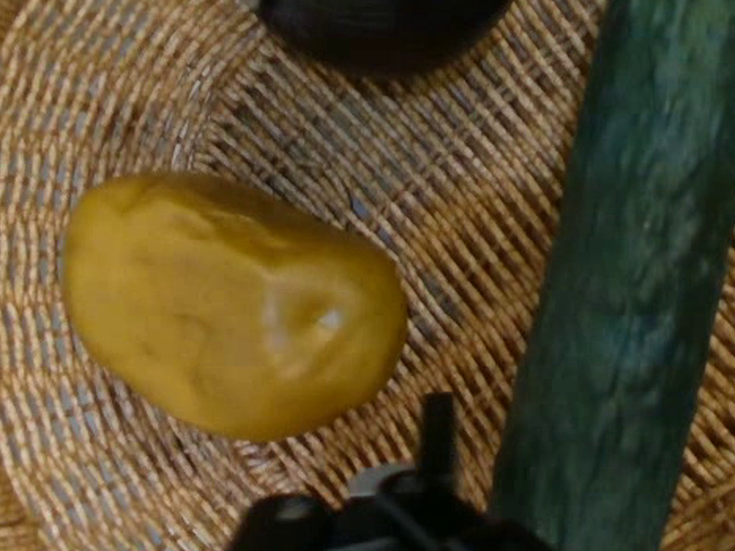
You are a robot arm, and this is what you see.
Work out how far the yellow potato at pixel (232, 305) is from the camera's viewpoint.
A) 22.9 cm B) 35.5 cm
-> A
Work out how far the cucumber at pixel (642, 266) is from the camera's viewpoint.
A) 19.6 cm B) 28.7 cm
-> A
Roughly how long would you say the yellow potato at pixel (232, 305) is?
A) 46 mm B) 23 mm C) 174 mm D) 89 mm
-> D
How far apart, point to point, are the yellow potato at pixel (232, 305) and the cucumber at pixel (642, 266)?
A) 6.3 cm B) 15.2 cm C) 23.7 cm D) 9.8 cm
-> D
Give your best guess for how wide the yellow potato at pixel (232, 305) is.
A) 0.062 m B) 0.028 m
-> A
